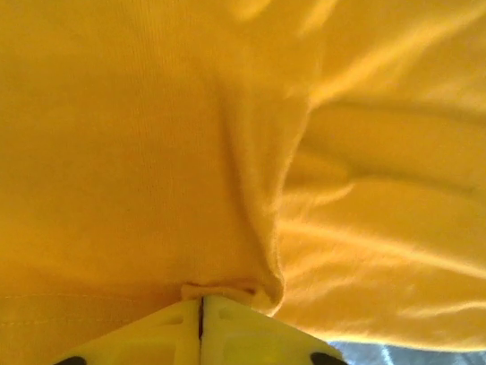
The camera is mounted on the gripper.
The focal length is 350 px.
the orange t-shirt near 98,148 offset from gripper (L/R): Left: 3 centimetres.
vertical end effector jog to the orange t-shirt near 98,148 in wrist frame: Up: 4 centimetres.
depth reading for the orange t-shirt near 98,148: 10 centimetres.
